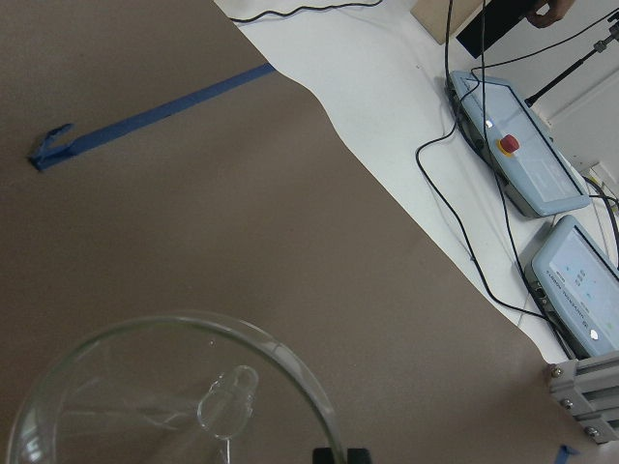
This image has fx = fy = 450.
Quick one: depth of pixel (160, 153)? Round it.
Answer: 12 inches
Depth-wise, pixel (339, 111) or pixel (261, 265): which comes first?
Answer: pixel (261, 265)
From the camera, how far is pixel (438, 136)? Round it.
Answer: 28 inches
Which is the more faraway one, pixel (244, 411) or pixel (141, 33)?
Answer: pixel (141, 33)
How far away from the viewer does pixel (21, 103) sit? Round it.
Answer: 10 inches
If you stretched a string from pixel (21, 103) straight to pixel (141, 33), how long would it be? Round it.
Answer: 5 inches
